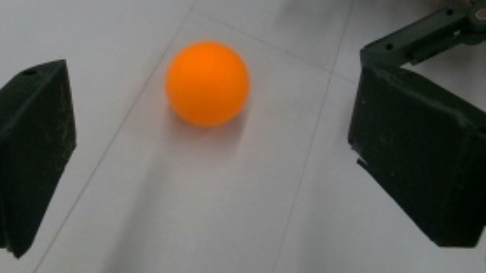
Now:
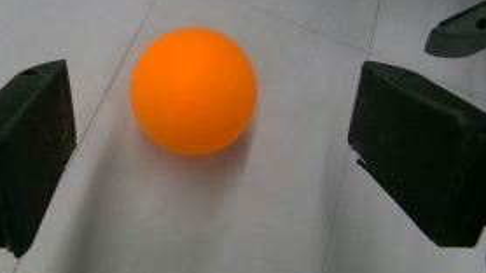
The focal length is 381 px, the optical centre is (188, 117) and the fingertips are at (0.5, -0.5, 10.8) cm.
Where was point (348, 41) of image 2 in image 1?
[317, 63]
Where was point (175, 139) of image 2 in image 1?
[195, 111]
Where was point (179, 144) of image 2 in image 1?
[197, 115]
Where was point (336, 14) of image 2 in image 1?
[309, 45]
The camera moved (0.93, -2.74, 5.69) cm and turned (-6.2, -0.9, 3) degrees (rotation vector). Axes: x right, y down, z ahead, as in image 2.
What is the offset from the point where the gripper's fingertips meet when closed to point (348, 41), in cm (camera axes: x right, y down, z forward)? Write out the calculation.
Match in image 1: (317, 63)
Lens distortion: small
Without the rotation = (317, 63) rotated by (6.2, 0.9, -3) degrees = (323, 13)
Parallax in y = 13 - 41 = -28 px
Pixels from centre = 13 - 117 = -104 px
Depth = (focal length * move down - pixels from centre * move ahead) / parallax = (381 * (-2.74) - (-104) * 5.69) / (-28) = (-1043.94 - (-591.76)) / (-28) = -452.18 / (-28) = 16.1 cm
Right of the camera = (x - centre x) * depth / focal length = (348 - 188) * 16.1 / 381 = 6.8 cm
Down from the camera = (y - centre y) * depth / focal length = (41 - 117) * 16.1 / 381 = -3.2 cm
Offset = (right, down, depth) - fingertips = (6.8, -3.2, 16.1) - (0.5, -0.5, 10.8) = (6.3, -2.7, 5.3) cm
Is that point where the fingertips would close? no
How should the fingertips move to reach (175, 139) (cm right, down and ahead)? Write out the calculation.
Match in image 1: (195, 111)
Lens distortion: small
Without the rotation = (195, 111) rotated by (6.2, 0.9, -3) degrees = (200, 69)
Parallax in y = 69 - 139 = -70 px
Pixels from centre = 69 - 117 = -48 px
Depth = (focal length * move down - pixels from centre * move ahead) / parallax = (381 * (-2.74) - (-48) * 5.69) / (-70) = (-1043.94 - (-273.12)) / (-70) = -770.82 / (-70) = 11.0 cm
Right of the camera = (x - centre x) * depth / focal length = (175 - 188) * 11.0 / 381 = -0.4 cm
Down from the camera = (y - centre y) * depth / focal length = (139 - 117) * 11.0 / 381 = 0.6 cm
Offset = (right, down, depth) - fingertips = (-0.4, 0.6, 11.0) - (0.5, -0.5, 10.8) = (-0.9, 1.1, 0.2) cm
Is that point where the fingertips would close? maybe
